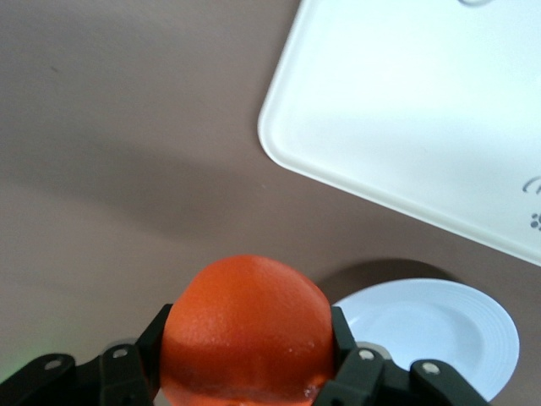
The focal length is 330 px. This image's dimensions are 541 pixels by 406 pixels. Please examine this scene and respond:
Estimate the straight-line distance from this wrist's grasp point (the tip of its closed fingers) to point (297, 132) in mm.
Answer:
160

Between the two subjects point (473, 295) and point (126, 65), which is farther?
point (473, 295)

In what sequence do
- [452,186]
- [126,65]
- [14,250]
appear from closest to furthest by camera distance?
[126,65] < [452,186] < [14,250]

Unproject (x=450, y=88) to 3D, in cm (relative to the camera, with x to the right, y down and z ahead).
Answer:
(13.4, -8.9, 24.6)

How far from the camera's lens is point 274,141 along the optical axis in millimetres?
264

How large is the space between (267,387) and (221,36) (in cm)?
23.2

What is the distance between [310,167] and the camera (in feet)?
0.90

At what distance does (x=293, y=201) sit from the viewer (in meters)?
0.29

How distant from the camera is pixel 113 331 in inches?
14.39

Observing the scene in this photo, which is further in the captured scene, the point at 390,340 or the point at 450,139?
the point at 390,340

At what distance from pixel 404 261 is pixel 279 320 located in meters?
0.23

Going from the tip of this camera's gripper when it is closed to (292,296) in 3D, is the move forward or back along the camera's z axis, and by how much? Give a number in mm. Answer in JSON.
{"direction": "back", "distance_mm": 35}

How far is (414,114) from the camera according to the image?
254mm

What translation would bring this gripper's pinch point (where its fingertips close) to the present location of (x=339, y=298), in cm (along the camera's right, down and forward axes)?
(7.8, 3.2, 17.2)

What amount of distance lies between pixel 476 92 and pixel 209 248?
26.0 cm

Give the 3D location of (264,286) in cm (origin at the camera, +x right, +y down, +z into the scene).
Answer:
(-0.4, 3.1, 12.9)

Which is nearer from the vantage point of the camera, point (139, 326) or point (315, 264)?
point (315, 264)

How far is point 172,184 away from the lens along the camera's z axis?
0.954 feet

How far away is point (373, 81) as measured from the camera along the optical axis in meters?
0.25

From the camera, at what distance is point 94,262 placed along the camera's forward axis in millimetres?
328

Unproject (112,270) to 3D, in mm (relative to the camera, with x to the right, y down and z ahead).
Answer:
(-164, 65, 331)

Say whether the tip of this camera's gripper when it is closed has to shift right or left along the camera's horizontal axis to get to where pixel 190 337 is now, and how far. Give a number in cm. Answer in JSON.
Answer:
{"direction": "left", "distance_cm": 1.9}

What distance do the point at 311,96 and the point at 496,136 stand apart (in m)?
0.15

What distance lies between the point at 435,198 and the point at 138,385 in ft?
0.88

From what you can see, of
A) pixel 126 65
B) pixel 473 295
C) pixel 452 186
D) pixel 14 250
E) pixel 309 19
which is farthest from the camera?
pixel 14 250

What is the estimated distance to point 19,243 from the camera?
0.32 m

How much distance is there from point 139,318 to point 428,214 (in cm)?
31.4
